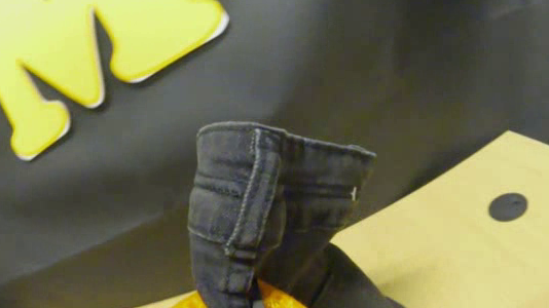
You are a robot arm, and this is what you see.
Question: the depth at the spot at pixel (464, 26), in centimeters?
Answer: Its depth is about 40.7 centimeters.

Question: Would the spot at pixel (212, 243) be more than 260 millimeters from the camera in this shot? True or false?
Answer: False

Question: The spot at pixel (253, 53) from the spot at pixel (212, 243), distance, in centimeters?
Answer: Somewhere around 31.2 centimeters.

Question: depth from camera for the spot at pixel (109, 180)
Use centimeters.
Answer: Roughly 40.7 centimeters from the viewpoint.

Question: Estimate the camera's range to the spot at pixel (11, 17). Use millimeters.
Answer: I'd say 314 millimeters.

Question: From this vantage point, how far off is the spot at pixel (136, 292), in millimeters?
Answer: The depth is 516 millimeters.

